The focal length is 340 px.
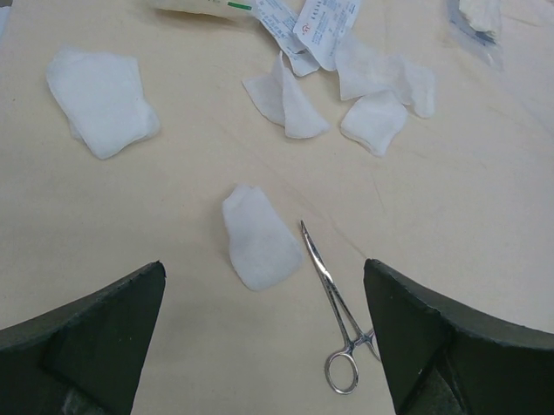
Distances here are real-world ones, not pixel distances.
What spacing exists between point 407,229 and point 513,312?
129mm

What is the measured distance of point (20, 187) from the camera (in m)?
0.206

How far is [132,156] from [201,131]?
2.08 inches

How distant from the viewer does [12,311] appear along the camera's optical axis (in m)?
0.188

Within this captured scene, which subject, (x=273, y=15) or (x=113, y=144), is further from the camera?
(x=273, y=15)

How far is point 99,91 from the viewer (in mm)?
229

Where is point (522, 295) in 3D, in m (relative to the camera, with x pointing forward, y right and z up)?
(0.311, 0.231, -0.083)

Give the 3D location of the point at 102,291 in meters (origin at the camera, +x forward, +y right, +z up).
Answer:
(0.109, -0.056, -0.027)

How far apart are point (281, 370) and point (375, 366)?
0.074 m

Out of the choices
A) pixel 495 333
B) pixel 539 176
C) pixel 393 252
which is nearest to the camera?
pixel 495 333

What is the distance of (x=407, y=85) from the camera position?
0.320 m

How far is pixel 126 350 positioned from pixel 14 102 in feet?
0.648

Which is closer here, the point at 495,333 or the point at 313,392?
the point at 495,333

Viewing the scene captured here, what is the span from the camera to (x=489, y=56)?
396mm

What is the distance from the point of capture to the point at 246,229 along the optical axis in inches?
9.17

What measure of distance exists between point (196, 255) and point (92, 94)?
127 millimetres

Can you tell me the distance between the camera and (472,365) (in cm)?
6.7

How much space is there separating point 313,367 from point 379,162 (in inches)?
6.97

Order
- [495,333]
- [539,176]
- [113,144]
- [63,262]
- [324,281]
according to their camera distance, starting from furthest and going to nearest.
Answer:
[539,176], [324,281], [113,144], [63,262], [495,333]

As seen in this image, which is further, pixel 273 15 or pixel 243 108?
pixel 273 15

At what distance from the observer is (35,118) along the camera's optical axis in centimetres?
22.0

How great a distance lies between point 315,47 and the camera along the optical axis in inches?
11.66

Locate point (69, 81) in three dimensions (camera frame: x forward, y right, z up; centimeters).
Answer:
(22.1, -13.5, 8.2)
